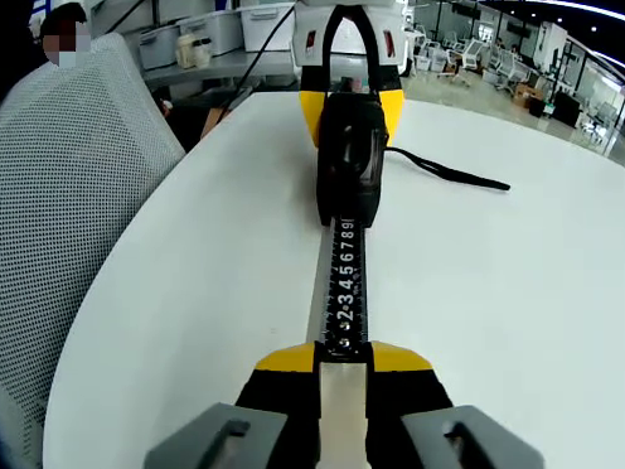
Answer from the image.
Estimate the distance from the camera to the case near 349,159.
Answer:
about 0.167 m
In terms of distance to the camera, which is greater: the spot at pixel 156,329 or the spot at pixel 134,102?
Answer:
the spot at pixel 134,102
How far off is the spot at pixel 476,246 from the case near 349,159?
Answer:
about 0.125 m
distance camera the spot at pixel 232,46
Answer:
about 1.065 m
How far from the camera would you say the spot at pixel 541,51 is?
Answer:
about 2.774 m
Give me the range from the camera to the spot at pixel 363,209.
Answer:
about 0.179 m
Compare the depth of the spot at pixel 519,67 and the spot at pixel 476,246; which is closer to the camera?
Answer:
the spot at pixel 476,246
